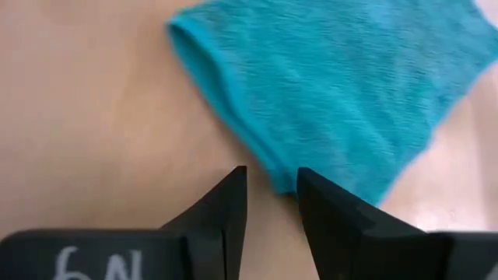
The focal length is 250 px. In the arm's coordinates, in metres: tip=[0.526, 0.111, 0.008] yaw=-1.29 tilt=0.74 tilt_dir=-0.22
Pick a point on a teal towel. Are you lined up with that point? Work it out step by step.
Teal towel: at (332, 78)
Going straight down, the gripper lands at: (256, 185)
Gap right in the image ≈ 0.047 m
Gap up in the image ≈ 0.065 m
Image right, in the arm's axes = (cos(yaw), sin(yaw)) = (cos(-1.29), sin(-1.29)) = (0.277, -0.961)
Image up, in the arm's axes = (-sin(yaw), cos(yaw)) = (0.961, 0.277)
Move = gap right × image right + gap up × image up = 0.047 × (0.277, -0.961) + 0.065 × (0.961, 0.277) = (0.075, -0.027) m
Target = tip + move = (0.526, 0.111) + (0.075, -0.027) = (0.601, 0.084) m
Length of the move = √(0.075² + (-0.027)²) = 0.080 m
Lined up (within 0.02 m)? 0.080 ≥ 0.02, so no
